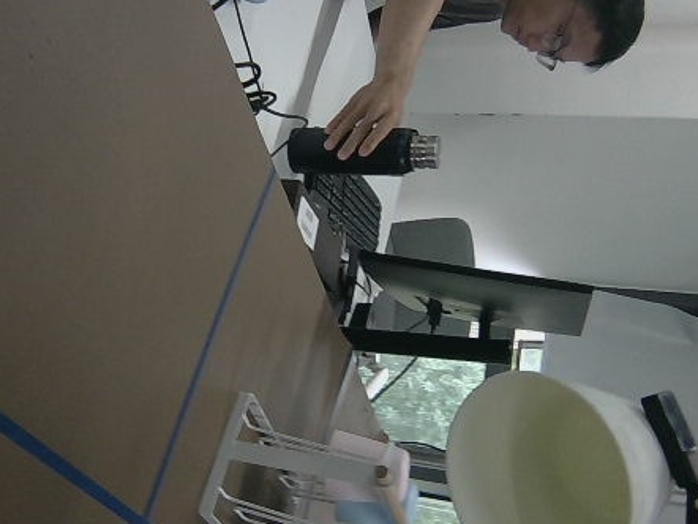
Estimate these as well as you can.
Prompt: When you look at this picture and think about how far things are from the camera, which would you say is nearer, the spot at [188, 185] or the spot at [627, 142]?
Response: The spot at [188, 185] is nearer.

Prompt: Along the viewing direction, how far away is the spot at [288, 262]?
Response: I'd say 87.6 centimeters.

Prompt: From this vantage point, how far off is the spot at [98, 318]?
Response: It's roughly 52.5 centimeters from the lens.

